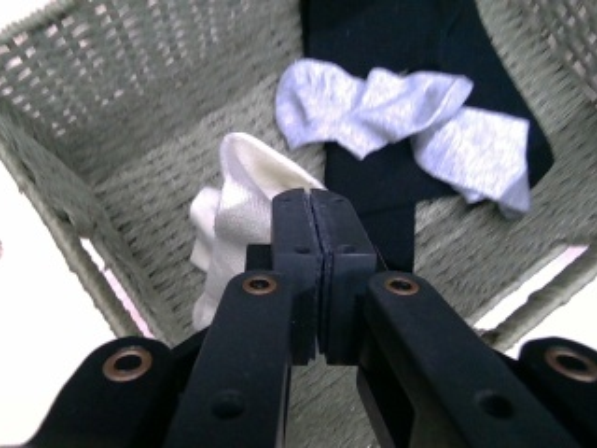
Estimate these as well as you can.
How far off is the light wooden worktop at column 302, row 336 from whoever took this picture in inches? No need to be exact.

I'd need a view that shows the light wooden worktop, and this one doesn't.

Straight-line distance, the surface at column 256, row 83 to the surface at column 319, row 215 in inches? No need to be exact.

About 9 in apart.

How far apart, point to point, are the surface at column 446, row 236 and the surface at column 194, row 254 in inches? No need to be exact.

roughly 7 in

